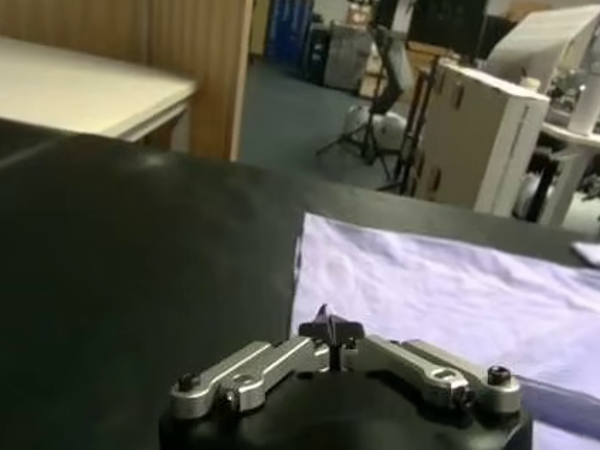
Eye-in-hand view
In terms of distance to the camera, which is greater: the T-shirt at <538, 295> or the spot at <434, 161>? spot at <434, 161>
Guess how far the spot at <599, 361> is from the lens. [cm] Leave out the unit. 33.7
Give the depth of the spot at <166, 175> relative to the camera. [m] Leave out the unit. 0.528
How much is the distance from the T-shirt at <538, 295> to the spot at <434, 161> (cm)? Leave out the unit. 137.8
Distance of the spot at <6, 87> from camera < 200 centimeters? yes
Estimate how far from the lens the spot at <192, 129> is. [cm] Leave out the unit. 118.2
